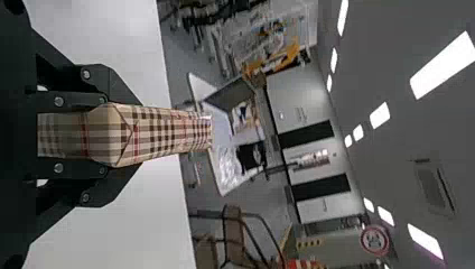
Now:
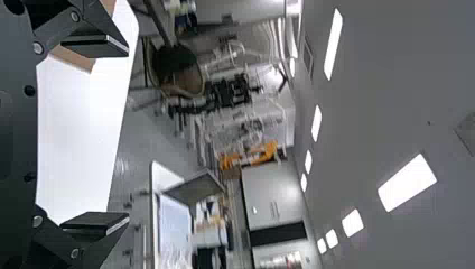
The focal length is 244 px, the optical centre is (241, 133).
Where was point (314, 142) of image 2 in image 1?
[340, 38]
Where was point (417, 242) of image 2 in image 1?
[445, 124]
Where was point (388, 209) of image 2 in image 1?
[418, 96]
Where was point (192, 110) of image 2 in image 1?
[207, 20]
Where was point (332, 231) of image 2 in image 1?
[359, 126]
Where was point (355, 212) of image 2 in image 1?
[384, 105]
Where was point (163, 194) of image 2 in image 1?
[203, 102]
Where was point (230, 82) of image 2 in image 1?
out of view
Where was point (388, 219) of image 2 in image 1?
[416, 105]
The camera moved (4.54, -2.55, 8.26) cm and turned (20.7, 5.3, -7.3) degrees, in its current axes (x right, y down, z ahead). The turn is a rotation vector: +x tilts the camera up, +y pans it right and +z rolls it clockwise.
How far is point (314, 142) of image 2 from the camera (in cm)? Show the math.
In image 1: (340, 38)
Lens distortion: small
Without the rotation = (340, 38) rotated by (-20.7, -5.3, 7.3) degrees = (314, 142)
Disparity in x = 314 − 314 = 0 px, too small to triangulate
Depth ≈ 667.7 cm
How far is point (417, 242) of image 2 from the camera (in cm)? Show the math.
In image 1: (445, 124)
Lens distortion: small
Without the rotation = (445, 124) rotated by (-20.7, -5.3, 7.3) degrees = (416, 238)
Disparity in y = 238 − 242 = -4 px, too small to triangulate
Depth ≈ 273.0 cm
